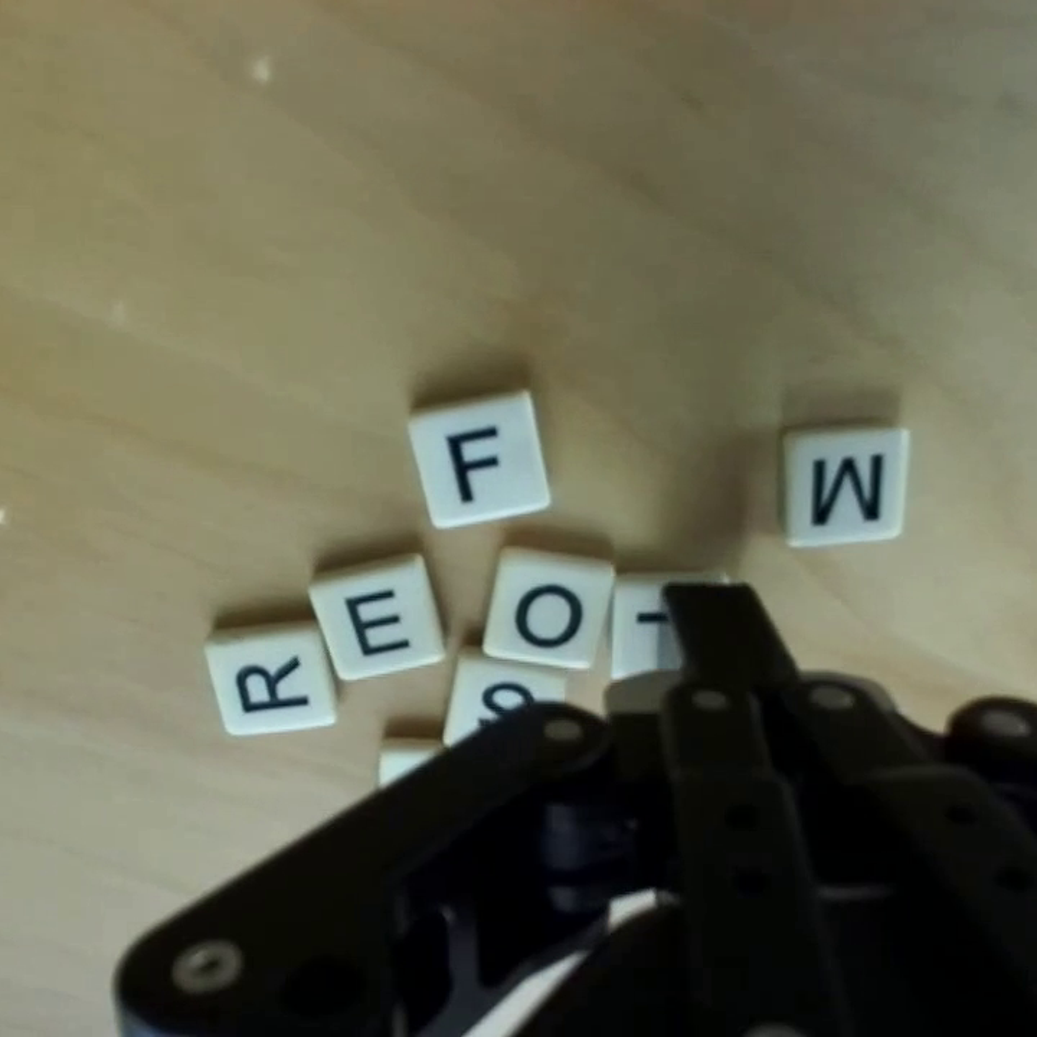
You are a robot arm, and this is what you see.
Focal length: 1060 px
required jaw opening for the small white square letter tile seen at x=847, y=463 - 1.9 centimetres.
